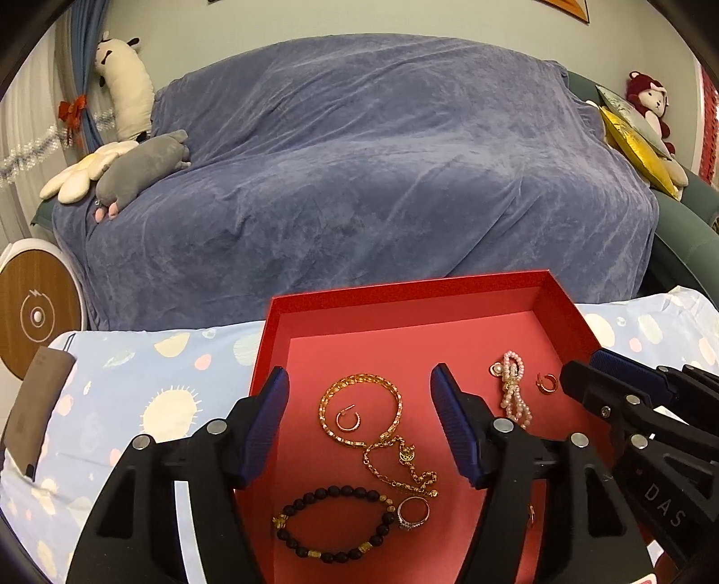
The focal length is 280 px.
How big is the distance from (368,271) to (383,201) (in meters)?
0.170

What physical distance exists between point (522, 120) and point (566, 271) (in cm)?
62.2

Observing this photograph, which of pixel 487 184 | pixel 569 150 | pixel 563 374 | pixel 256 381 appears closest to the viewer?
pixel 563 374

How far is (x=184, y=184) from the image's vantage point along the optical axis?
0.670m

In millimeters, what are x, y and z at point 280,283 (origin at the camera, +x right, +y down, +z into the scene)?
(-205, -48, 690)

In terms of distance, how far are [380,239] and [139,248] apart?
70.0 cm

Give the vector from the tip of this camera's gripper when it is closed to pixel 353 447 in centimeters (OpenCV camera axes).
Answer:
(-0.5, 6.3, 3.9)

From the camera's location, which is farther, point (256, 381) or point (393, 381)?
point (393, 381)

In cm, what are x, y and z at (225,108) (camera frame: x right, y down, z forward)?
(-57.7, -82.8, 87.0)

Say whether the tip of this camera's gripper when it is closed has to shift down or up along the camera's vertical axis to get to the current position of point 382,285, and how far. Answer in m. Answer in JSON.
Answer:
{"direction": "up", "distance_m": 0.047}

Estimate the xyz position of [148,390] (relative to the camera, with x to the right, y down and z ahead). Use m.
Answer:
(-0.205, 0.085, 0.202)

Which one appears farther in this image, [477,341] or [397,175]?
[397,175]

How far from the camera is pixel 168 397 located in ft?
0.652

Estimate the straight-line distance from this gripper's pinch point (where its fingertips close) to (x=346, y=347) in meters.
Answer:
0.101

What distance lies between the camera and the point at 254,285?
27.51 inches

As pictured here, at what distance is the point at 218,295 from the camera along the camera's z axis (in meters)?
0.719

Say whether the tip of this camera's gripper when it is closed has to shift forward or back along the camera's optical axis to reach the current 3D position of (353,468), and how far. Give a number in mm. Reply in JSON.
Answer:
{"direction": "forward", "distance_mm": 28}

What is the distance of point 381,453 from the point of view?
0.541ft

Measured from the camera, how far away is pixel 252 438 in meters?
0.074

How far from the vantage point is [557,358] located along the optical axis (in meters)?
0.195

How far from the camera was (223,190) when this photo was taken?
2.014 ft

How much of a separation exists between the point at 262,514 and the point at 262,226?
1.983ft

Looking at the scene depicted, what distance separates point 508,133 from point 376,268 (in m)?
0.709

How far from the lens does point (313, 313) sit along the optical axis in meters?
0.225

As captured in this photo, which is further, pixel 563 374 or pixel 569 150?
pixel 569 150

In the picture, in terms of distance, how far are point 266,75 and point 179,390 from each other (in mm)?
1197

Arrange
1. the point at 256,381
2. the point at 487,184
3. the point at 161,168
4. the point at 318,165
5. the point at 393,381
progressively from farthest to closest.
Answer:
1. the point at 161,168
2. the point at 318,165
3. the point at 487,184
4. the point at 393,381
5. the point at 256,381
